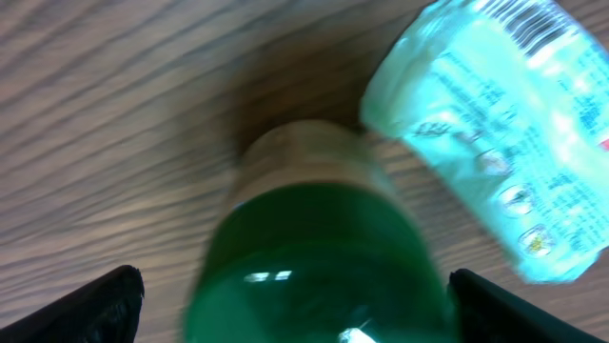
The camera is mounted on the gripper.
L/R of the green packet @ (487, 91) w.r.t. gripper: right
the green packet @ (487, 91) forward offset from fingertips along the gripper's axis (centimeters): 3
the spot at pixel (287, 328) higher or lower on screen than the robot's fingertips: lower
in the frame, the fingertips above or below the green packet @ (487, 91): below
